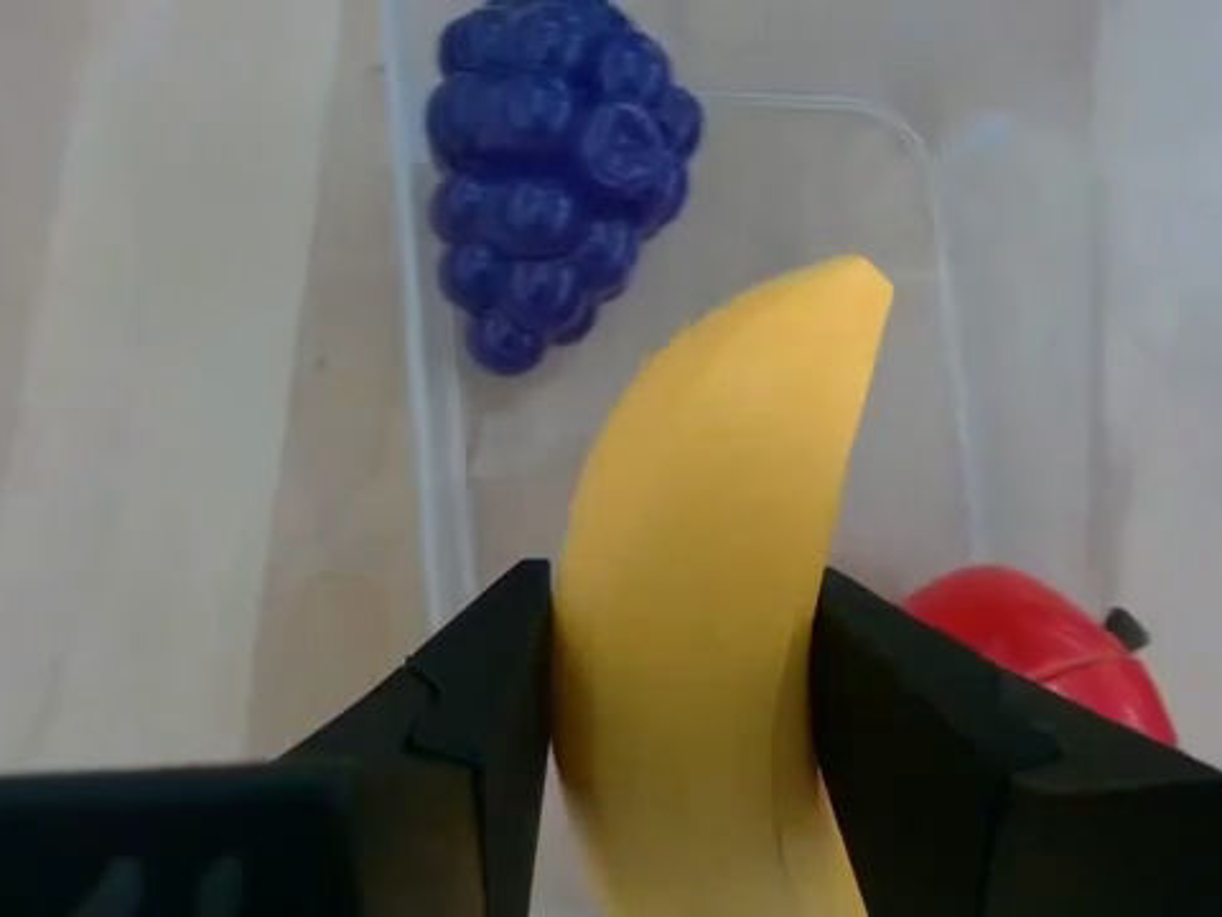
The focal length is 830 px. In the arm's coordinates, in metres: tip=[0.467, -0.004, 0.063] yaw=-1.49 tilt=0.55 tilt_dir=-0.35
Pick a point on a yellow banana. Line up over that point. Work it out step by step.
Yellow banana: at (706, 492)
Where the gripper would land: (691, 610)
Gap right in the image ~ -0.008 m
Gap up in the image ~ 0.012 m
Image right, in the arm's axes = (cos(yaw), sin(yaw)) = (cos(-1.49), sin(-1.49)) = (0.081, -0.997)
Image up, in the arm's axes = (-sin(yaw), cos(yaw)) = (0.997, 0.081)
Move = gap right * image right + gap up * image up = -0.008 * (0.081, -0.997) + 0.012 * (0.997, 0.081) = (0.011, 0.009) m
New position = tip + move = (0.467, -0.004) + (0.011, 0.009) = (0.478, 0.005) m
Distance to move = sqrt(0.011**2 + 0.009**2) = 0.014 m
Lined up already (within 0.02 m)? 0.014 < 0.02, so yes
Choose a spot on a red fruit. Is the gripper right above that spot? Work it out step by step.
Red fruit: at (991, 607)
Where the gripper would land: (691, 610)
Gap right in the image ~ 0.061 m
Gap up in the image ~ -0.001 m
Image right, in the arm's axes = (cos(yaw), sin(yaw)) = (cos(-1.49), sin(-1.49)) = (0.081, -0.997)
Image up, in the arm's axes = (-sin(yaw), cos(yaw)) = (0.997, 0.081)
Move = gap right * image right + gap up * image up = 0.061 * (0.081, -0.997) + (-0.001) * (0.997, 0.081) = (0.004, -0.061) m
New position = tip + move = (0.467, -0.004) + (0.004, -0.061) = (0.471, -0.065) m
Distance to move = sqrt(0.004**2 + (-0.061)**2) = 0.061 m
Lined up (within 0.02 m)? 0.061 >= 0.02, so no
